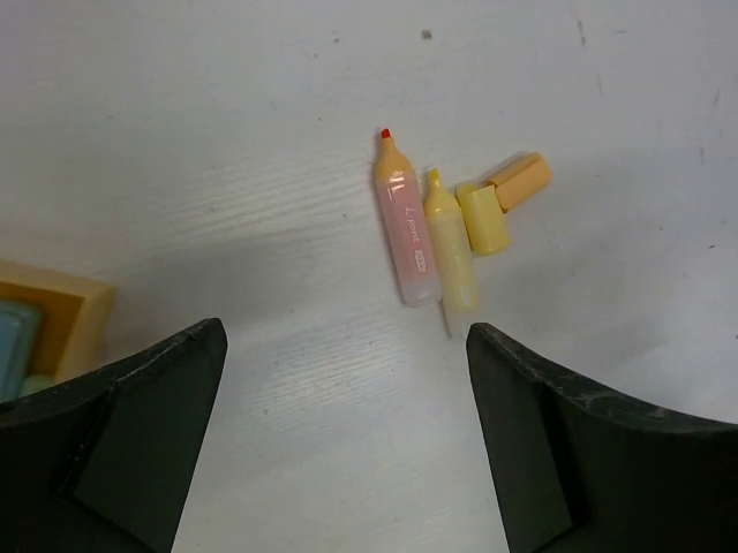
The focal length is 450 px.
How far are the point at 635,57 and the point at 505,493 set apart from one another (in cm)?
32.4

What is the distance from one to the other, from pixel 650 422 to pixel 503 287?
0.231 m

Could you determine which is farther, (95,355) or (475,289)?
(475,289)

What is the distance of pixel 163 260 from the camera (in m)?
0.236

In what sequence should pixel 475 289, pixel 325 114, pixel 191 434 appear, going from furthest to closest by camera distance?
pixel 475 289
pixel 325 114
pixel 191 434

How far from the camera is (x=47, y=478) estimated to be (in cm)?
6.8

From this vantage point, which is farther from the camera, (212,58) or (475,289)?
(475,289)

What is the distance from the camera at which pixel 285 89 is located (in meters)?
0.246

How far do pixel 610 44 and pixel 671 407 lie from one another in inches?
10.53

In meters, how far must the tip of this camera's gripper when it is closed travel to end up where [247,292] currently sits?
0.115

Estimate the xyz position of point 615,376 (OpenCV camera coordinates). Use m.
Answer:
(0.183, 0.069, 0.323)

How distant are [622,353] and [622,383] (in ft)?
0.073

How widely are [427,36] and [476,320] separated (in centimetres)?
17.3

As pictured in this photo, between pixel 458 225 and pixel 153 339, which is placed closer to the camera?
pixel 153 339

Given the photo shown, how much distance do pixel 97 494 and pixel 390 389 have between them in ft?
0.681

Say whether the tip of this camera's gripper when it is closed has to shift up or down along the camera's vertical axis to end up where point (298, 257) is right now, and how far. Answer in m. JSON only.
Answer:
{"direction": "up", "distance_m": 0.030}

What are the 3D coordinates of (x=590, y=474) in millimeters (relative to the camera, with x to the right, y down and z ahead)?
(35, 30, 69)

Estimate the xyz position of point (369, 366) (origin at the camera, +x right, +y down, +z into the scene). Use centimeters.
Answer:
(0.6, 5.2, 27.1)

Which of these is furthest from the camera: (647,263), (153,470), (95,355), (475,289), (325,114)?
(647,263)

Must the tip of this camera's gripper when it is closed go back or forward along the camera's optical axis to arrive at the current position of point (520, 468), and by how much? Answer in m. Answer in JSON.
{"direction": "back", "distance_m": 0.050}

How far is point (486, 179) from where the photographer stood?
28.2cm

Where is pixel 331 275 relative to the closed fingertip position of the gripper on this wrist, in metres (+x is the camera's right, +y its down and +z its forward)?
(-0.011, -0.019, 0.111)

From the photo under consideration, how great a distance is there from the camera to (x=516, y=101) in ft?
0.935

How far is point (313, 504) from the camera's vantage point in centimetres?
26.8

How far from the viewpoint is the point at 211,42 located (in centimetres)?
23.4

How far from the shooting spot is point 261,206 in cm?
24.7

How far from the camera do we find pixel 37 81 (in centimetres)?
21.4
